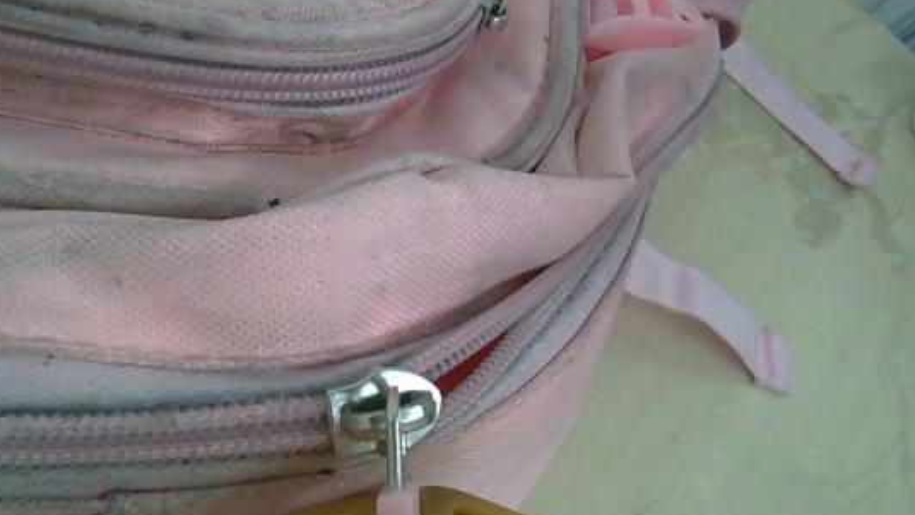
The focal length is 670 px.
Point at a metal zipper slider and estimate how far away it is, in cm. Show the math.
Location: (395, 399)
Endpoints: (329, 397), (427, 433)
Size in the image = √((427 − 329)² + (433 − 397)²) = 104 px
Real size ≈ 1.4 cm
Distance from the camera = focal length × real size ÷ size in the image = 670 × 1.4 ÷ 104 = 9.0 cm
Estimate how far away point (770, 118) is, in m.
0.349
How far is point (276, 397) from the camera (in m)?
0.086
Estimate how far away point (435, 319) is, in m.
0.097
